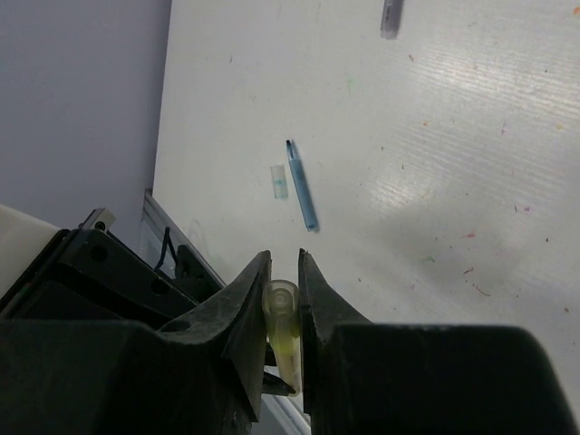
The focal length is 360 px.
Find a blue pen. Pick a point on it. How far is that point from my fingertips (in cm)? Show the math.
Where the fingertips would meet: pixel (284, 259), depth ~ 14.9 cm
Blue pen: pixel (304, 199), depth ~ 38.7 cm
Forward = object depth - fingertip depth = 38.7 - 14.9 = 23.8 cm
Right of the fingertips ~ 1.4 cm
Down from the fingertips ~ -3.6 cm
Total distance = sqrt(forward**2 + right**2 + down**2) = sqrt(23.8**2 + 1.4**2 + (-3.6)**2) = 24.1 cm
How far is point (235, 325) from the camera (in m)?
0.076
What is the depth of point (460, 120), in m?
0.262
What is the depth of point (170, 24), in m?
0.613
